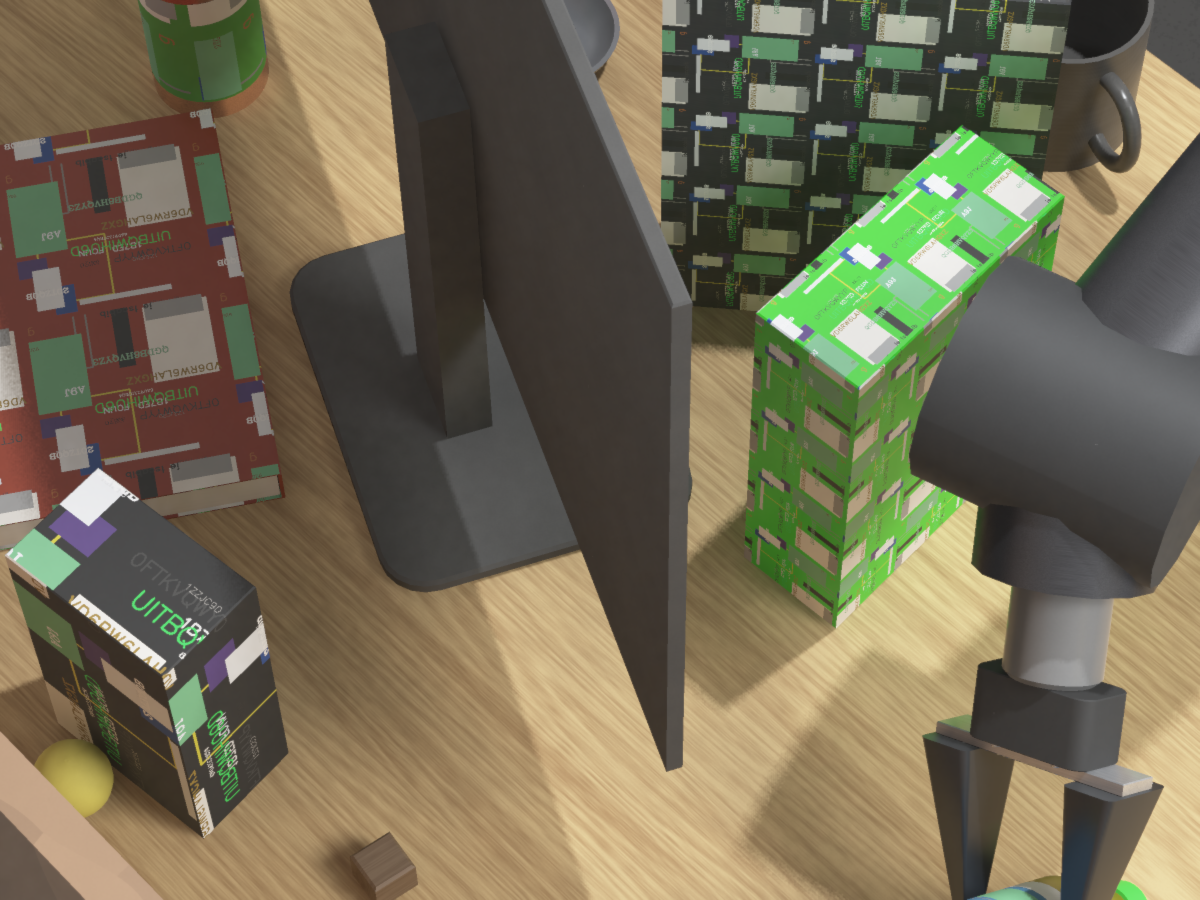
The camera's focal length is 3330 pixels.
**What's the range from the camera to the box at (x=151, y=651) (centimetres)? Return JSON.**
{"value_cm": 151}

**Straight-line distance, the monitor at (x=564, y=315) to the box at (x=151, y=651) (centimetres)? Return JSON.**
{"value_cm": 25}

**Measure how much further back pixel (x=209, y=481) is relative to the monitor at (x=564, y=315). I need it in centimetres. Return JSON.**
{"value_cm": 28}

